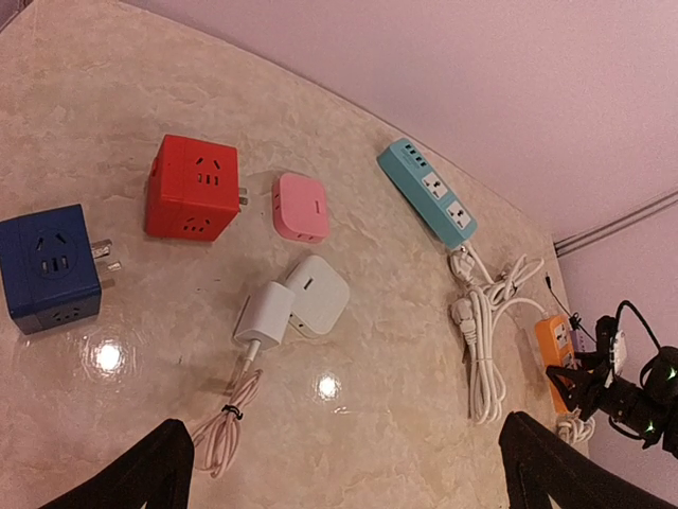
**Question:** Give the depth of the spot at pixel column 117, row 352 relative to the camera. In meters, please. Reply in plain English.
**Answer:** Relative to the camera, the spot at pixel column 117, row 352 sits at a depth of 0.223 metres.

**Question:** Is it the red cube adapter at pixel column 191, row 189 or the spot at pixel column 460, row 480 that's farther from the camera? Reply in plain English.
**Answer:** Between the spot at pixel column 460, row 480 and the red cube adapter at pixel column 191, row 189, the one that lies farther from the camera is the spot at pixel column 460, row 480.

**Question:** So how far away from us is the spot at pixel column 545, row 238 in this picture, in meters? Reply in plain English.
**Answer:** The depth of the spot at pixel column 545, row 238 is 0.819 metres.

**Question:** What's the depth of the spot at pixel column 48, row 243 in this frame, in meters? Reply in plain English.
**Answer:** Seen from the camera, the spot at pixel column 48, row 243 lies at a depth of 0.168 metres.

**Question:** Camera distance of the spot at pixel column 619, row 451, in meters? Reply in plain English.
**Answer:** From the lens, the spot at pixel column 619, row 451 is about 0.614 metres away.

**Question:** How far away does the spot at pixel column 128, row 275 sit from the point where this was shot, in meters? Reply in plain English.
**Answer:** From where the picture was taken, the spot at pixel column 128, row 275 is about 0.248 metres away.

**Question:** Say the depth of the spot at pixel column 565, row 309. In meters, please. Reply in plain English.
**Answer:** Judging by eye, the spot at pixel column 565, row 309 is 0.760 metres from the camera.

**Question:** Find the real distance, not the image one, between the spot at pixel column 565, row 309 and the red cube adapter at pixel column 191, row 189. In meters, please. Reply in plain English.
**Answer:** The segment joining the spot at pixel column 565, row 309 and the red cube adapter at pixel column 191, row 189 has a length of 0.832 metres.

